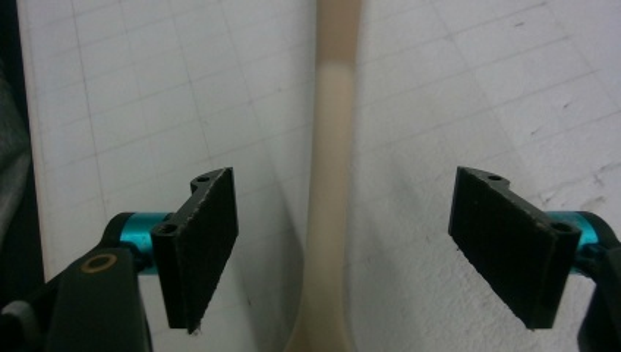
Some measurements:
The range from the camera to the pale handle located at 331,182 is 12.7 cm.
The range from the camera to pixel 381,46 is 14.3 cm.
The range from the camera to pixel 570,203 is 12.0 cm.
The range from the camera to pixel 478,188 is 8.3 cm.
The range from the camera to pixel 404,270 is 11.7 cm.
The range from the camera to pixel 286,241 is 12.3 cm.
